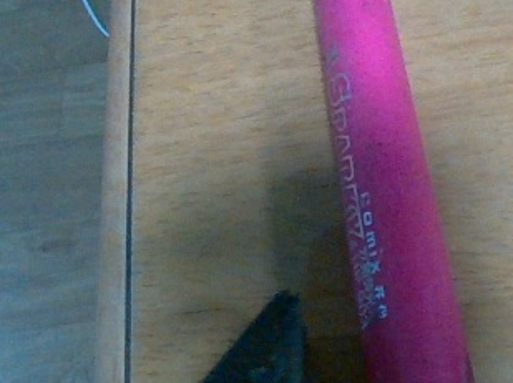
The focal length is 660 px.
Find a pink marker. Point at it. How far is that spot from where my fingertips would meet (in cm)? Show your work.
Where the fingertips would meet: at (420, 310), depth ≈ 10.2 cm
Pink marker: at (379, 183), depth ≈ 10.7 cm
Forward = object depth - fingertip depth = 10.7 - 10.2 = 0.5 cm
Right of the fingertips ≈ -0.6 cm
Down from the fingertips ≈ -2.0 cm
Straight-line distance = √(forward² + right² + down²) = √(0.5² + (-0.6)² + (-2.0)²) = 2.1 cm
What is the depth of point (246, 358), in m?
0.081
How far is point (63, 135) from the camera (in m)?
0.771
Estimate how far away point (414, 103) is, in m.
0.132
